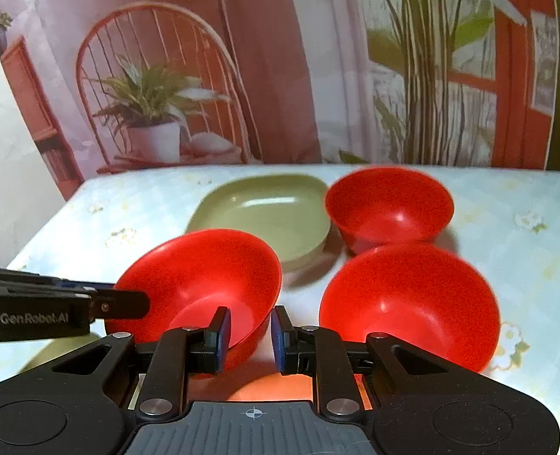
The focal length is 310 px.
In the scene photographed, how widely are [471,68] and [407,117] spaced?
132 mm

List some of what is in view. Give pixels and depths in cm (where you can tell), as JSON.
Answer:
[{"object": "green plate", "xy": [265, 214], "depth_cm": 35.9}, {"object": "orange plate", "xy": [265, 390]}]

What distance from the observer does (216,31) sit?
0.427m

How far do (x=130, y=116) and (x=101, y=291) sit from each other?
1.833 ft

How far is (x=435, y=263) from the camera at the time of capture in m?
0.207

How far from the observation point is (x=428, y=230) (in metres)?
0.275

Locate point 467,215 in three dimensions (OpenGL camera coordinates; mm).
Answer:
(208, 15, -308)

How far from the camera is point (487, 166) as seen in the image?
41.2 cm

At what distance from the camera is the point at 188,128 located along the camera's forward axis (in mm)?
568

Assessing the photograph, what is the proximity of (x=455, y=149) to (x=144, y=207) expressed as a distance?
48.0 centimetres

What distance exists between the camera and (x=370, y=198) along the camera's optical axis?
317 millimetres

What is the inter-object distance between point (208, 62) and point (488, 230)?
1.548ft

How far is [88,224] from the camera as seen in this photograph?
43.8 cm

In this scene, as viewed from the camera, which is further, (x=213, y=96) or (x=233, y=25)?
(x=213, y=96)

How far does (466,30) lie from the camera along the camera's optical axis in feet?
1.019

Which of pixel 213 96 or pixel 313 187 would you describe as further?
pixel 213 96

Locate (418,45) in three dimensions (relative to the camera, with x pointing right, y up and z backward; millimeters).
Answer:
(195, 248, -353)

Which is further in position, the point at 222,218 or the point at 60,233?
the point at 60,233
